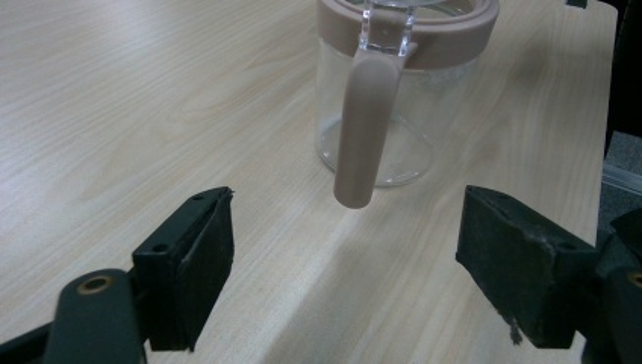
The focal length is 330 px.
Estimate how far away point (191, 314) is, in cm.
7.1
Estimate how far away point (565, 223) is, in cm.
18.0
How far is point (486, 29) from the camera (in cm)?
13.2
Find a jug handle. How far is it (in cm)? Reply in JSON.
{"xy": [377, 67], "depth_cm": 11.3}
